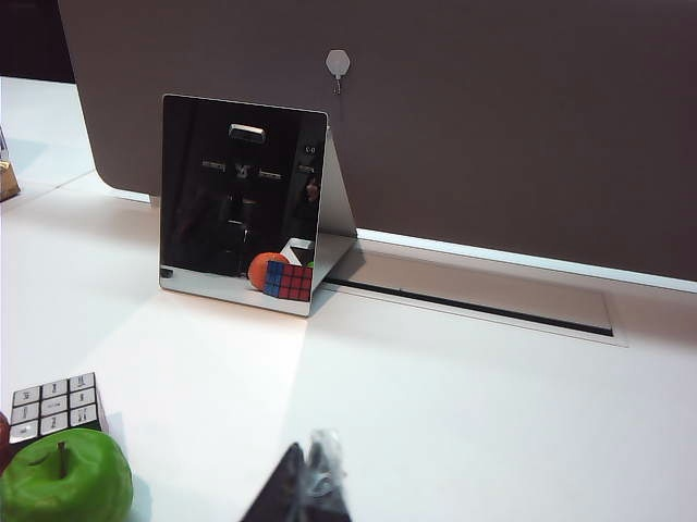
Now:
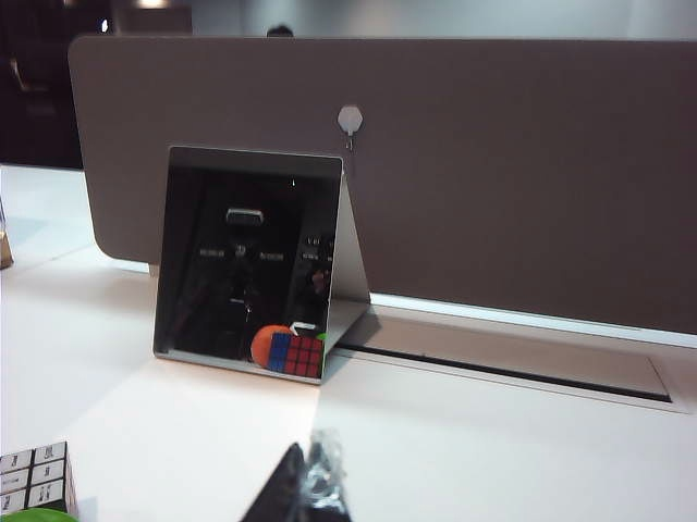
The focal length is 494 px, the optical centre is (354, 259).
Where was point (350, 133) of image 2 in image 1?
[337, 76]
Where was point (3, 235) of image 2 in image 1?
[8, 165]
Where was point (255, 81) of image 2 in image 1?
[244, 19]
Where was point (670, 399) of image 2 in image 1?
[612, 333]
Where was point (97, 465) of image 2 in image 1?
[120, 386]
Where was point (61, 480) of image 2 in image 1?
[94, 404]
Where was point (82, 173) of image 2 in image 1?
[75, 87]
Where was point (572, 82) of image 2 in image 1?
[554, 34]
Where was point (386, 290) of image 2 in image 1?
[369, 227]
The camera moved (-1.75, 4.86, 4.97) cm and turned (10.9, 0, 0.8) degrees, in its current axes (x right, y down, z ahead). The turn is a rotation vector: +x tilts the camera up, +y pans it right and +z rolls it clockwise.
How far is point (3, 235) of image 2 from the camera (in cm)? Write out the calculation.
Same point in image 1: (8, 165)
Lens distortion: small
Corrected for the turn = (8, 165) rotated by (-10.9, 0, -0.8) degrees = (13, 265)
Disparity in y = 265 − 235 = 30 px
Pixels from centre = 265 − 259 = 6 px
Depth = (focal length × move down − pixels from centre × move ahead) / disparity = (494 × 4.86 − 6 × 4.97) / 30 = (2400.84 − 29.82) / 30 = 2371.02 / 30 = 79.0 cm
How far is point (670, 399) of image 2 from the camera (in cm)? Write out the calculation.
Same point in image 1: (612, 333)
Lens distortion: small
Corrected for the turn = (612, 333) rotated by (-10.9, 0, -0.8) degrees = (626, 429)
Disparity in x = 626 − 670 = -44 px
Pixels from centre = 626 − 354 = 272 px
Depth = (focal length × move right − pixels from centre × move ahead) / disparity = (494 × (-1.75) − 272 × 4.97) / (-44) = (-864.5 − 1351.84) / (-44) = -2216.34 / (-44) = 50.4 cm
